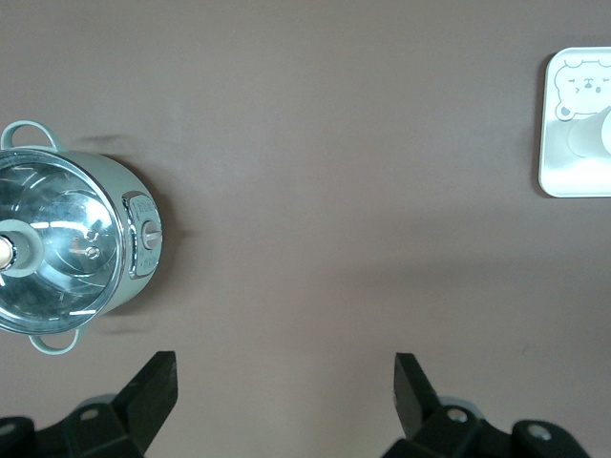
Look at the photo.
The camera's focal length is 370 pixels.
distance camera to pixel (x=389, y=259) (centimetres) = 59.9
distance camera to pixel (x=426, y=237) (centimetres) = 59.4
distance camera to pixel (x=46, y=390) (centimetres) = 63.8
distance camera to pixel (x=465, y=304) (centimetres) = 60.6
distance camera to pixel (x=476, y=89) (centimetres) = 56.5
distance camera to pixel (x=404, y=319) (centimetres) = 61.1
